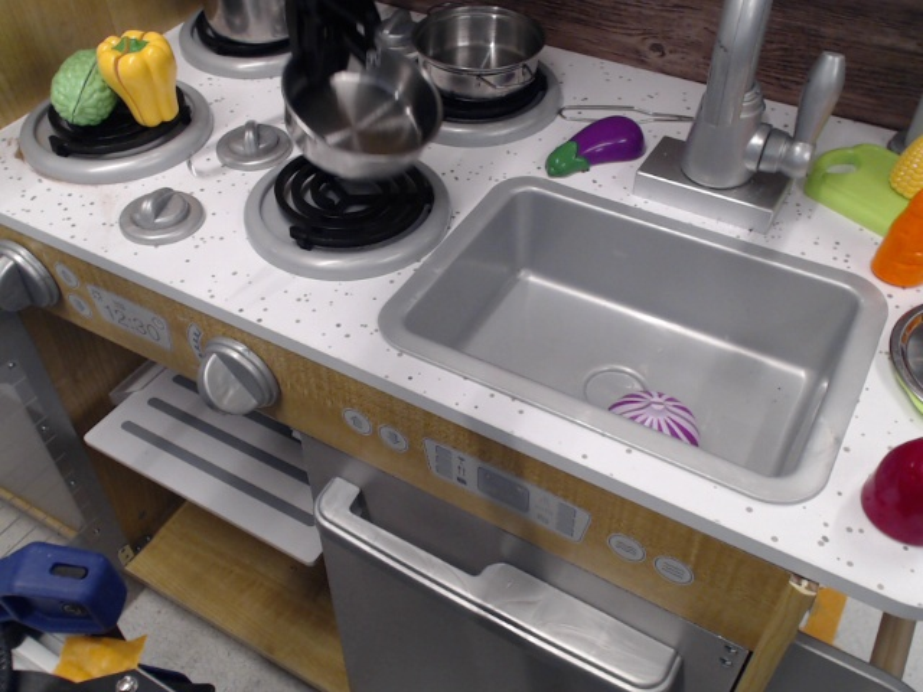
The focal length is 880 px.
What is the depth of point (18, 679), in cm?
26.0
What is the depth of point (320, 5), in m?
0.512
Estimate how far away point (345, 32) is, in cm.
50.1
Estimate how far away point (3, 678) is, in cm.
26.0
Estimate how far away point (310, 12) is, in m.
0.506
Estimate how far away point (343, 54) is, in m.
0.540
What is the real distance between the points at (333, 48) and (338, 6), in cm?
4.7
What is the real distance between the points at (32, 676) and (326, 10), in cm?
38.2
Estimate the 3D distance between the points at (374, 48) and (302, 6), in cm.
5.6
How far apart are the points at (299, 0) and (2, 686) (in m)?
0.399
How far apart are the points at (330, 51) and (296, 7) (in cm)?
3.2
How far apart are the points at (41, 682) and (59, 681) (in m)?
0.005
